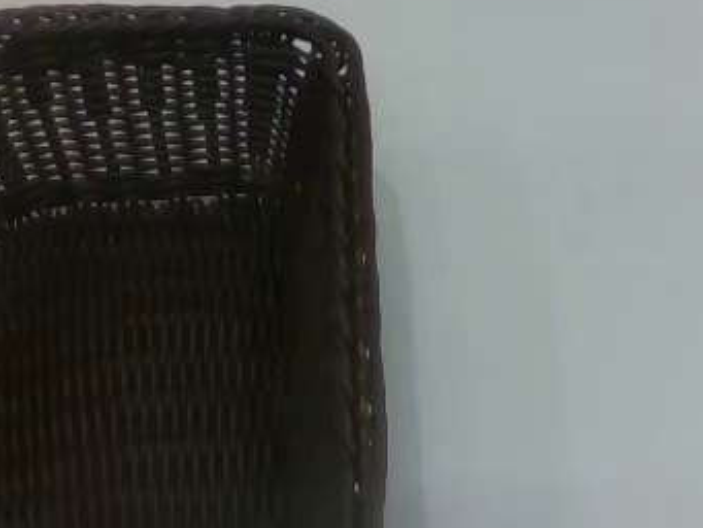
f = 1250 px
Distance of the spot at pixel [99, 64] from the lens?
56.8 cm
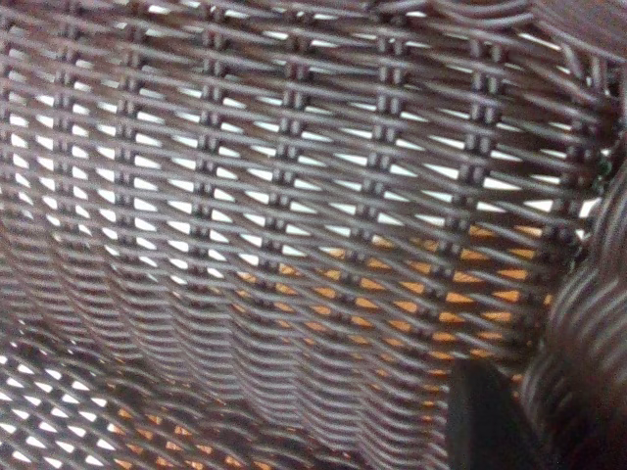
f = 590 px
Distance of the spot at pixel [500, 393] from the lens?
10.6 cm
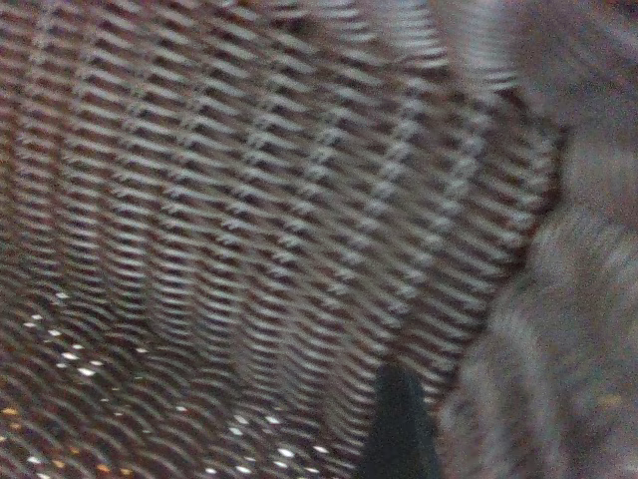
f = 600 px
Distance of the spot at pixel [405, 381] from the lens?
11.4 cm
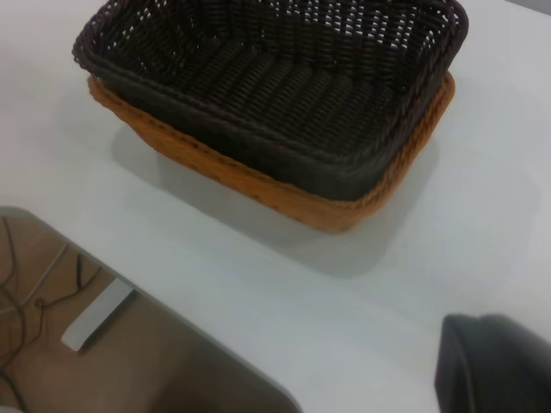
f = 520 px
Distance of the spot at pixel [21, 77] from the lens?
63.4 cm
